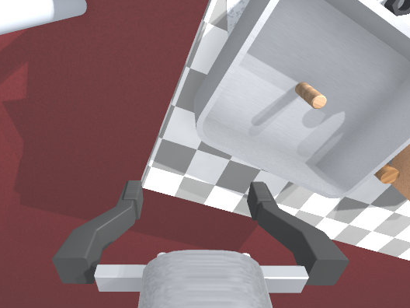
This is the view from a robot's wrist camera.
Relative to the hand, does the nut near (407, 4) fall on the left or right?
right

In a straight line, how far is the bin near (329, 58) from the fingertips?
around 280 millimetres

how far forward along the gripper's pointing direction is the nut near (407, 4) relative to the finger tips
around 205 millimetres

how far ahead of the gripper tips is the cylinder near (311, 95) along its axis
around 164 millimetres

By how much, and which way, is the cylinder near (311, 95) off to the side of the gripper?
150 millimetres right

